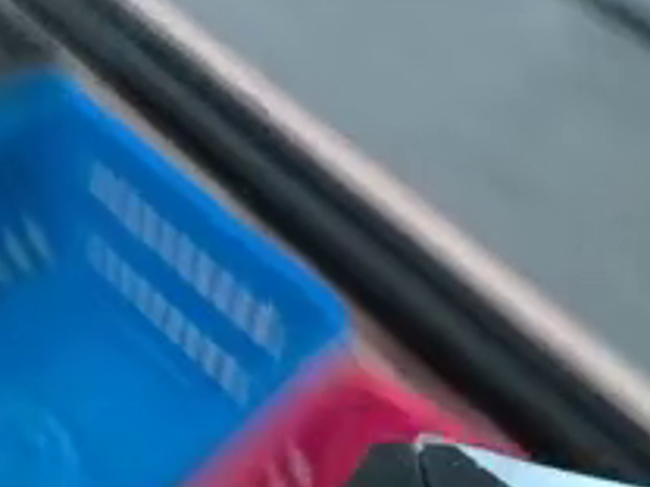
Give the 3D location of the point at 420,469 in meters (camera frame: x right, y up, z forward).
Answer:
(0.009, -0.022, 0.097)

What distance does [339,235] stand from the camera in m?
0.301

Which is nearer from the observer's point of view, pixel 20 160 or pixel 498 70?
pixel 20 160

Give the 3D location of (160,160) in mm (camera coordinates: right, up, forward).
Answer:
(-41, 20, 255)

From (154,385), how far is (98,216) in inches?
1.94

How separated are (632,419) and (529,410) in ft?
0.087

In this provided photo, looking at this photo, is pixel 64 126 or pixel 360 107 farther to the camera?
pixel 360 107

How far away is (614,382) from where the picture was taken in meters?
0.270

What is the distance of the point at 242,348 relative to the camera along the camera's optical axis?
25.6 centimetres

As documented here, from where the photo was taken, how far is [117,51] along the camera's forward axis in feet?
1.156

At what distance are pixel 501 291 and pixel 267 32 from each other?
1.716 m

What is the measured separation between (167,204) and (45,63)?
6.6 cm

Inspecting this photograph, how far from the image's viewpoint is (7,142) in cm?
26.7

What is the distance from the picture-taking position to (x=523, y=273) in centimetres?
154.8

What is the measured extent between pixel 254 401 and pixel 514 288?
8.3 centimetres

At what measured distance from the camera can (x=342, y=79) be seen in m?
1.858

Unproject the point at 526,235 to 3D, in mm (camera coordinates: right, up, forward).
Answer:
(318, 10, 1607)

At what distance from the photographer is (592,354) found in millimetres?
278

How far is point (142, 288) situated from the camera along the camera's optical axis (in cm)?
28.0

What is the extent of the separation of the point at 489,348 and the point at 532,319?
1.6cm

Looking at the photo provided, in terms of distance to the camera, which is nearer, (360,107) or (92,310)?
(92,310)
